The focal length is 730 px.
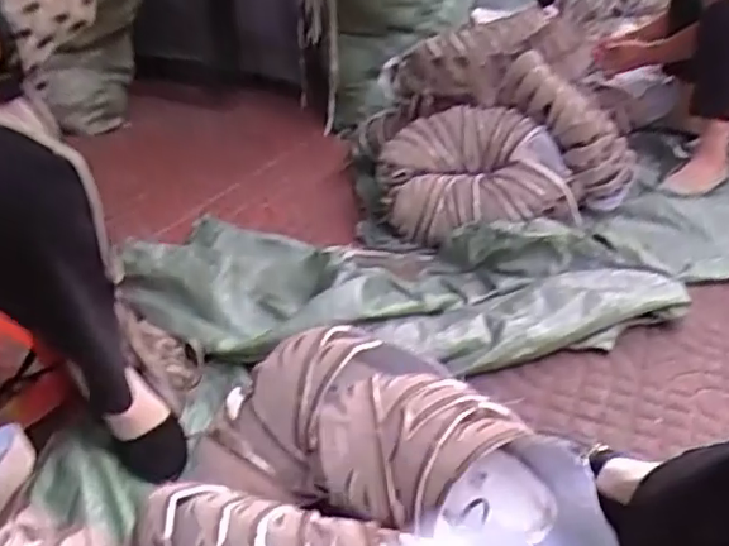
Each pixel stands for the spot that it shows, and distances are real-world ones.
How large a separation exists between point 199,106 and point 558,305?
3.836 ft

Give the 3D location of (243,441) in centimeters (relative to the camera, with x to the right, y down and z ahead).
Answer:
(-13.8, 19.2, 82.8)

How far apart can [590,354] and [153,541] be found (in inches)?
30.90

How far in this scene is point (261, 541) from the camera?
2.128ft

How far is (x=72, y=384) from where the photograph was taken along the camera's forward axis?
2.962 feet

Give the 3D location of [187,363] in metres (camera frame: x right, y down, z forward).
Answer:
(-0.258, 0.132, 1.061)

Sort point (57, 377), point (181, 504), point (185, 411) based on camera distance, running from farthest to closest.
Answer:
point (185, 411)
point (57, 377)
point (181, 504)

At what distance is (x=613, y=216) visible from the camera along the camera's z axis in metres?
1.554

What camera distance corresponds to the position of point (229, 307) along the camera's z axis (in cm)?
116.5

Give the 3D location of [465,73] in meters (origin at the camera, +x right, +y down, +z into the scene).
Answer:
(0.198, -0.392, 1.431)

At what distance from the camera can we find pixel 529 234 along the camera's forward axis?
52.83 inches

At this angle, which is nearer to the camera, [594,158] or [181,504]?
[181,504]

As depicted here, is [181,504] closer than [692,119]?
Yes

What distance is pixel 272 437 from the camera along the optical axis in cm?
81.8

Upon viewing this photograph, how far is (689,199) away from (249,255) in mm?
1051

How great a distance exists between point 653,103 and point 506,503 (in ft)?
5.333

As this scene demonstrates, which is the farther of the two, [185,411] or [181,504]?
[185,411]

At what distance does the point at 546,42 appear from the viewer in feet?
4.974

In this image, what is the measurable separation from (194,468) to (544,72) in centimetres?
107.0

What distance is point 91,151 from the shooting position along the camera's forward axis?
5.807 ft

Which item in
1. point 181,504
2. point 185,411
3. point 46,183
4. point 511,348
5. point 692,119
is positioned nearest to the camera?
point 46,183

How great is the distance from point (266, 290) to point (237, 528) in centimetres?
66.7

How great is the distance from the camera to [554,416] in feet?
3.549
